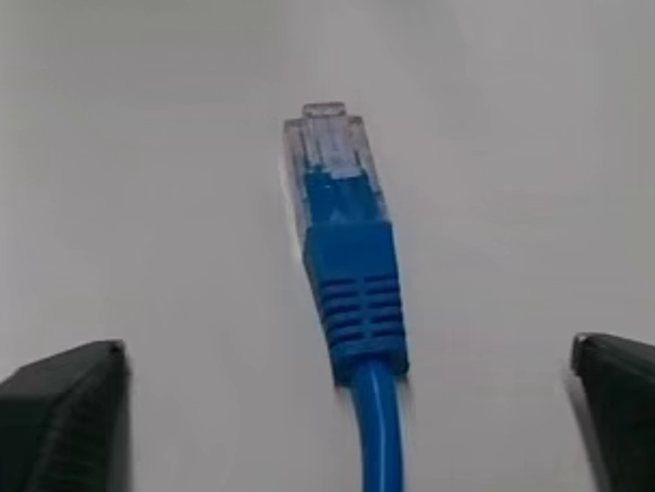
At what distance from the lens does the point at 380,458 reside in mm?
97

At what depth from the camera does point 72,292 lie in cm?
11.1

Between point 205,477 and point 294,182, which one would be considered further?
point 294,182

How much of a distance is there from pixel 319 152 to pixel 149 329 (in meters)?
0.04

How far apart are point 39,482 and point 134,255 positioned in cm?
5.2

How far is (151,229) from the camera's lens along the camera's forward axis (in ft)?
0.39

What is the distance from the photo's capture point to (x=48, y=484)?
2.70 inches

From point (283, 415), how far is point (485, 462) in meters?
0.03

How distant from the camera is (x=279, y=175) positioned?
0.417 ft

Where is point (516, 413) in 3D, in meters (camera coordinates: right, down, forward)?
(0.023, 0.021, 0.107)

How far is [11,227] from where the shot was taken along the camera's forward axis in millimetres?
117

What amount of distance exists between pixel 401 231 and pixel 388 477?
39mm

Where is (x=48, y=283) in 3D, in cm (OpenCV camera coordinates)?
(-3.7, 0.5, 11.2)

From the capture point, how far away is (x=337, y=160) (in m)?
0.12

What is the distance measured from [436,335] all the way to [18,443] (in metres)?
0.06

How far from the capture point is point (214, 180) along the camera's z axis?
4.94 inches

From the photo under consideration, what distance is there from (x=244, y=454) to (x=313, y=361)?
15 mm

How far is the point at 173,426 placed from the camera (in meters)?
0.10

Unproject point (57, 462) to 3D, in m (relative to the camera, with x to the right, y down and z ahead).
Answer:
(-0.024, 0.019, 0.072)
